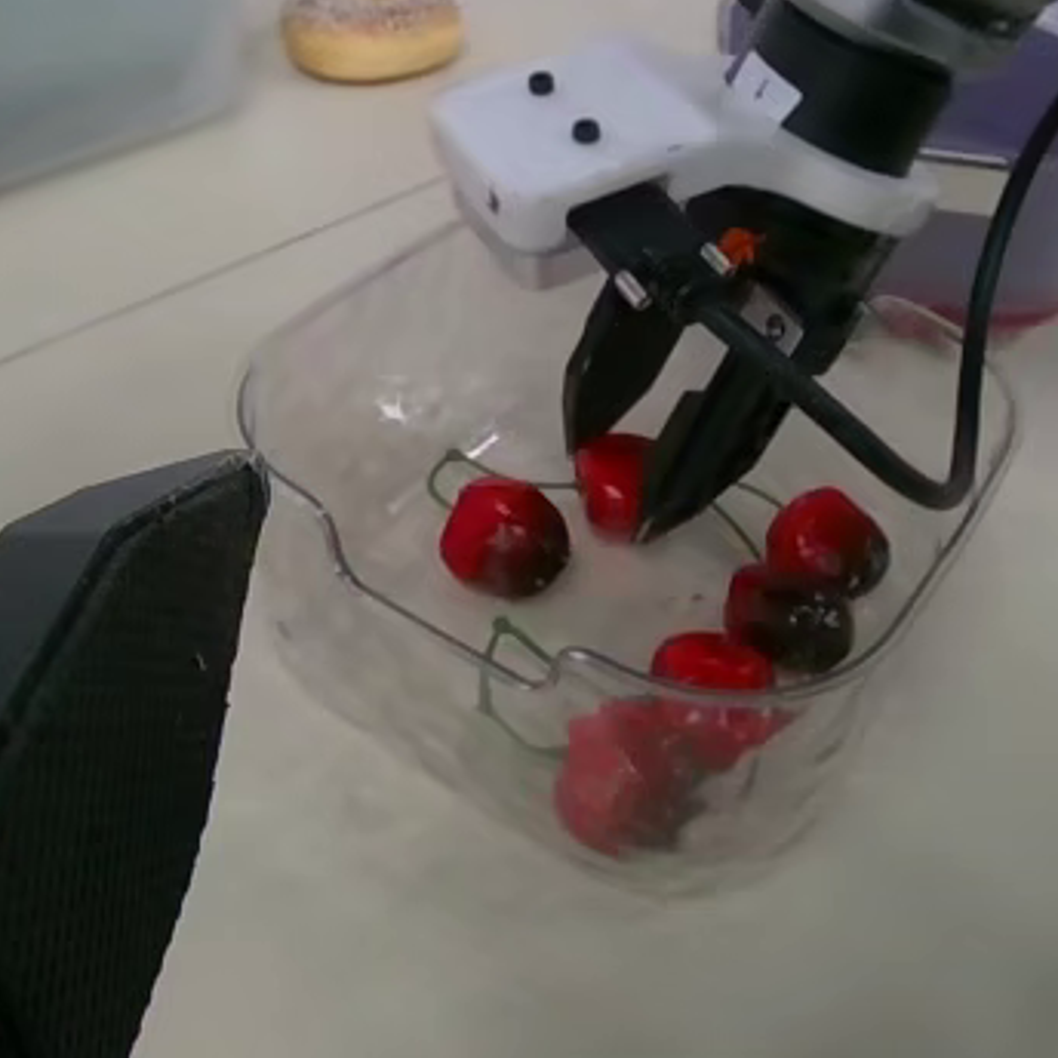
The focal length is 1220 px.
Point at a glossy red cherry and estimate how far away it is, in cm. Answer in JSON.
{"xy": [613, 459], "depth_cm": 33.1}
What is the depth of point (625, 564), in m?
0.326
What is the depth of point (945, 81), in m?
0.262
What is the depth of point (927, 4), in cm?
24.5
